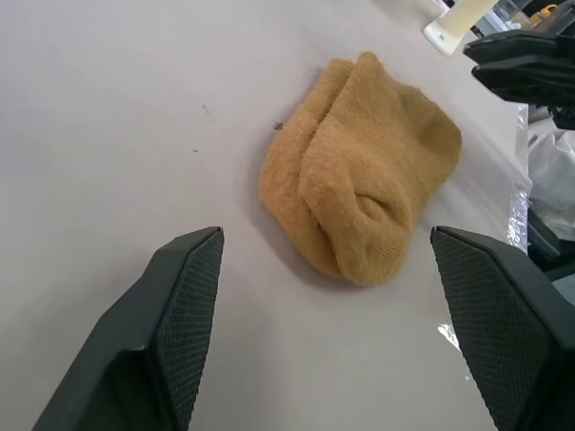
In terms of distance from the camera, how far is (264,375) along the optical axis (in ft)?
0.371

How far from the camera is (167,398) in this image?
0.063 metres

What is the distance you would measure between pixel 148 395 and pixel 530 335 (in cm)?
6.4

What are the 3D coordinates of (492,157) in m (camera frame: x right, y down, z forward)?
(0.185, -0.052, 0.332)

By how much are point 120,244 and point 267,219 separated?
56 millimetres

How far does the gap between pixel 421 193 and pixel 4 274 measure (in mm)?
184

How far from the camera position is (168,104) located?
0.156 m

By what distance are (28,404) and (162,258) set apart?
0.157 feet

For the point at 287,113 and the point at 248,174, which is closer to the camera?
the point at 248,174

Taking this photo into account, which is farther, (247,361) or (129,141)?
(129,141)

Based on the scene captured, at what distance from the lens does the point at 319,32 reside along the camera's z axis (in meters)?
0.272

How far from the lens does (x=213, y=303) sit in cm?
9.5

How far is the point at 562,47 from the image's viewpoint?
0.672ft

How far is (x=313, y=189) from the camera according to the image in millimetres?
143

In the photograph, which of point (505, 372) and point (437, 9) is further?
point (437, 9)

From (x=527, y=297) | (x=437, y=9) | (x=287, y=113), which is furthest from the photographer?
(x=437, y=9)

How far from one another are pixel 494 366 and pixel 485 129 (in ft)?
1.143

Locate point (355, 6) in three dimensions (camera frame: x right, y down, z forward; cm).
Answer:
(6.4, -19.7, 34.7)

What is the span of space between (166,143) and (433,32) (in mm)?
405

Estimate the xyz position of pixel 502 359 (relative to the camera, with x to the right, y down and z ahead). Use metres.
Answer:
(0.040, 0.027, 0.069)

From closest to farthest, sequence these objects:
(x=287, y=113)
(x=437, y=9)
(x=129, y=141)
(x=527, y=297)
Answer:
(x=527, y=297) → (x=129, y=141) → (x=287, y=113) → (x=437, y=9)

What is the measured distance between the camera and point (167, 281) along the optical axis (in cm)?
7.1

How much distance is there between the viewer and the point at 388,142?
207 mm
